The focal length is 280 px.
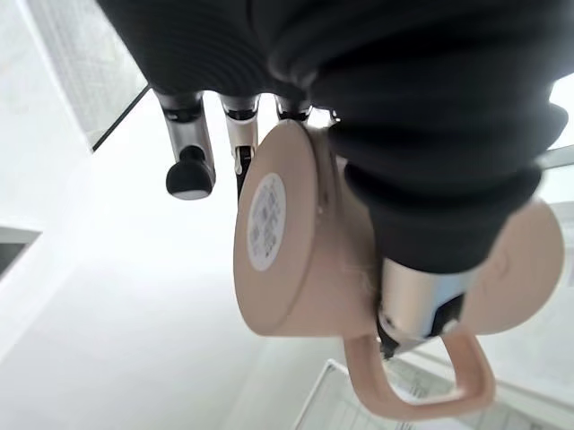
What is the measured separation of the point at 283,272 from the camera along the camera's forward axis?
0.279 ft

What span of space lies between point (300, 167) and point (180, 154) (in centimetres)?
6.3

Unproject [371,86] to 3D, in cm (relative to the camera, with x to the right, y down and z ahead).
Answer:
(1.3, -2.3, 4.4)

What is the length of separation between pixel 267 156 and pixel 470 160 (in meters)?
0.080

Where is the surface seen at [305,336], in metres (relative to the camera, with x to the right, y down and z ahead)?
(0.005, 0.033, 0.089)

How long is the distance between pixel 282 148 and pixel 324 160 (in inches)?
1.03

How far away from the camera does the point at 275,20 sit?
4.6 cm

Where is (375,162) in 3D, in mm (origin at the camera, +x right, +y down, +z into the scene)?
(16, -13, 51)

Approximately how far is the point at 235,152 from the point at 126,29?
93 millimetres

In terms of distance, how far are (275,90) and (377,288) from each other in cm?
6.7

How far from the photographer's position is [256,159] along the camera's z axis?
0.124 meters

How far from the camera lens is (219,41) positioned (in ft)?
0.202

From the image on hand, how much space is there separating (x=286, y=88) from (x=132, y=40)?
43 mm

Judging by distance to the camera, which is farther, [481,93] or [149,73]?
[149,73]

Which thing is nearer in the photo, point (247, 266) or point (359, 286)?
point (359, 286)

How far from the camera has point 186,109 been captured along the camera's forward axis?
0.340 feet

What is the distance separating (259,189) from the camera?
0.369 ft

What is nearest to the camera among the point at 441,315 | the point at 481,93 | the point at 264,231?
the point at 481,93

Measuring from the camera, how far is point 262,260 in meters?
0.100

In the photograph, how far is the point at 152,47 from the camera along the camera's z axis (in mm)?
66

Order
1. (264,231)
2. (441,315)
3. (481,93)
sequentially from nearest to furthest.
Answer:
(481,93) → (441,315) → (264,231)

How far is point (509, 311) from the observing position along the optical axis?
107mm

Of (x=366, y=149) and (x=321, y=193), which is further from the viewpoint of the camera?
(x=321, y=193)
